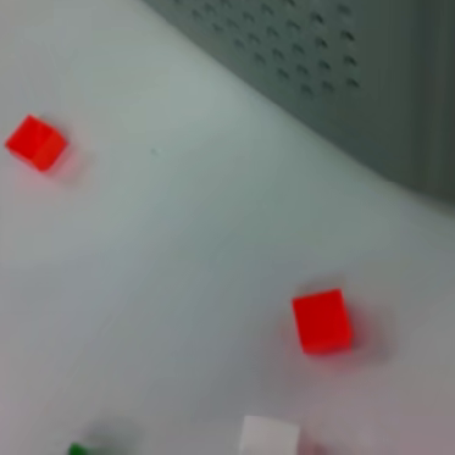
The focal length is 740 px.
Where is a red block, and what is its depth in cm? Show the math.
Position in the image: (322, 320)
Edge pixels: (316, 291), (329, 354)
Size in pixels = sqrt((329 - 316)^2 + (354 - 291)^2) = 64 px
Physical size: about 2.0 cm
Distance from the camera = focal length * physical size / size in pixels = 740 * 2.0 / 64 = 23.1 cm
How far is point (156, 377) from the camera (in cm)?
24.2
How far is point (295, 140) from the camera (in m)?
0.28
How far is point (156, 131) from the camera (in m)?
0.29
